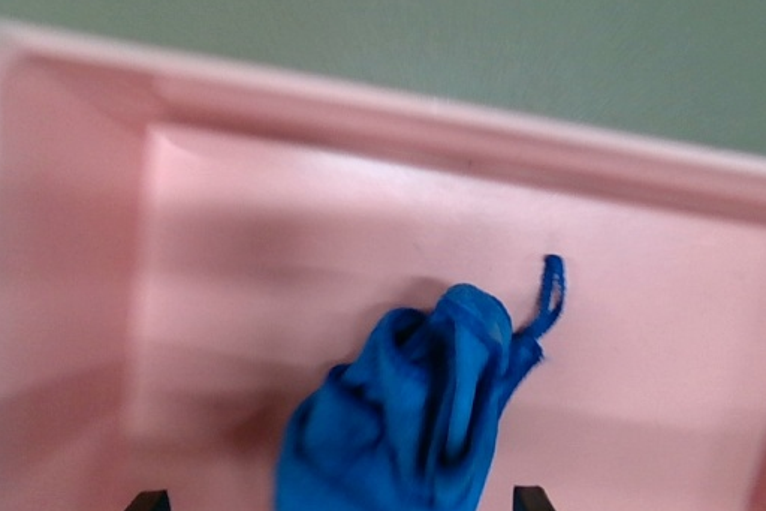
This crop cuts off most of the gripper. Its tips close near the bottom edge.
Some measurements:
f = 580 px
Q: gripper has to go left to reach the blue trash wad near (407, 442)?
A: No.
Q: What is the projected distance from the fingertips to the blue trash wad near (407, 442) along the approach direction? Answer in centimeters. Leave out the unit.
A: 5.9
